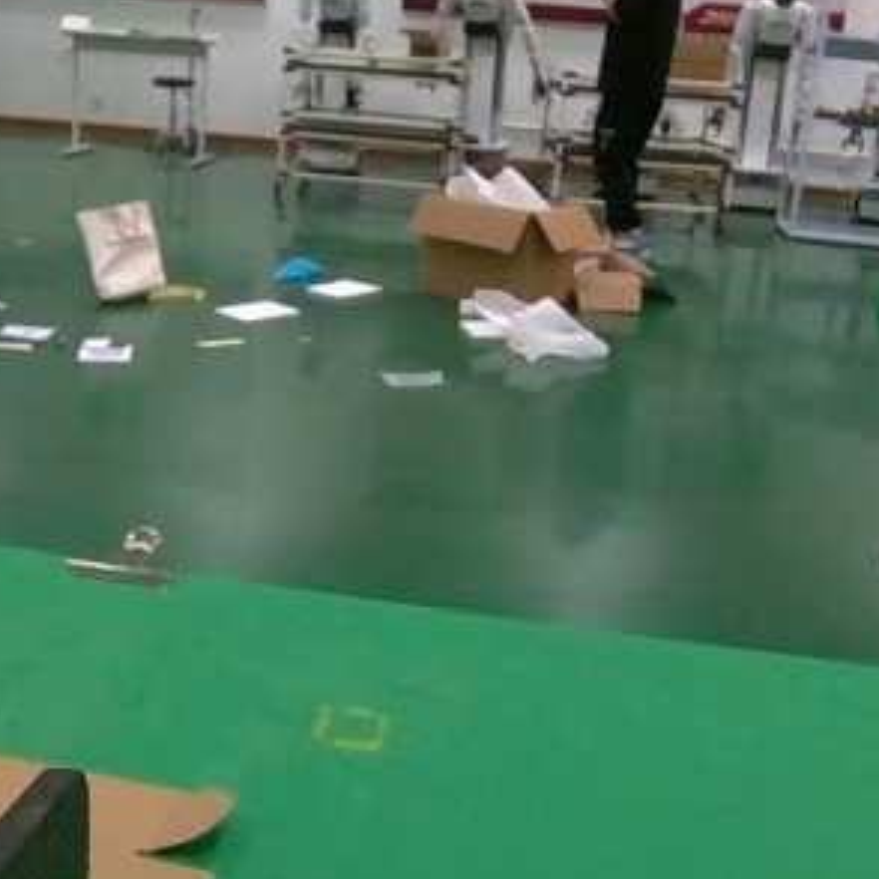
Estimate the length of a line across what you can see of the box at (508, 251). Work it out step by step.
Actual size ≈ 57.5 cm
Endpoints: (420, 244), (575, 257)
Size in the image = √((575 − 420)² + (257 − 244)²) = 156 px
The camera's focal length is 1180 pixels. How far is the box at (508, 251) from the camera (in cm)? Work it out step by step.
Distance = focal length × actual size ÷ size in the image = 1180 × 57.5 ÷ 156 = 434.9 cm
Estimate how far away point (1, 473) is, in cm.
269.6
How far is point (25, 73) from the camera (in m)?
6.741
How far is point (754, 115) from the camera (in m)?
5.775
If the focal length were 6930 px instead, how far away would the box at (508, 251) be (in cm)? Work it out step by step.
Distance = focal length × actual size ÷ size in the image = 6930 × 57.5 ÷ 156 = 2554.3 cm
